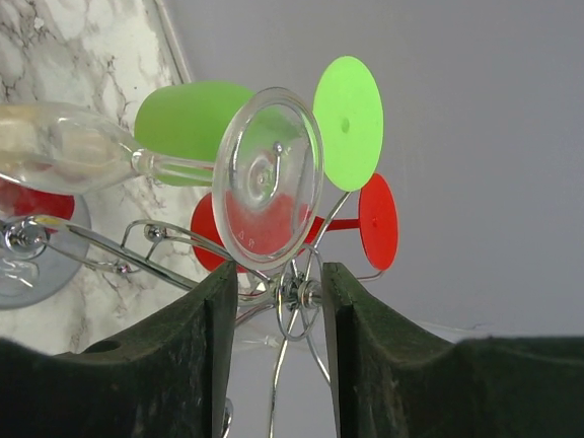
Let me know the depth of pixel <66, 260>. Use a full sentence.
The camera is separated from pixel <66, 260> by 416 millimetres.
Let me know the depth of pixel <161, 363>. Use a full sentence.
The camera is separated from pixel <161, 363> by 65 millimetres.
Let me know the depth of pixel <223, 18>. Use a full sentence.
The camera is separated from pixel <223, 18> by 508 millimetres.
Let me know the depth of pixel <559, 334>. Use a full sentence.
The camera is separated from pixel <559, 334> by 558 millimetres.
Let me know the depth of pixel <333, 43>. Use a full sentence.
The camera is separated from pixel <333, 43> by 466 millimetres.
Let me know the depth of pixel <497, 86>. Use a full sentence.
The camera is separated from pixel <497, 86> by 417 millimetres.
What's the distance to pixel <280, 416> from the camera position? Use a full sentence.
Measured from the camera, pixel <280, 416> is 598 millimetres away.
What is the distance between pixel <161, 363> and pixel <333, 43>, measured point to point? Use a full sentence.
The straight-line distance between pixel <161, 363> and pixel <333, 43> is 468 millimetres.
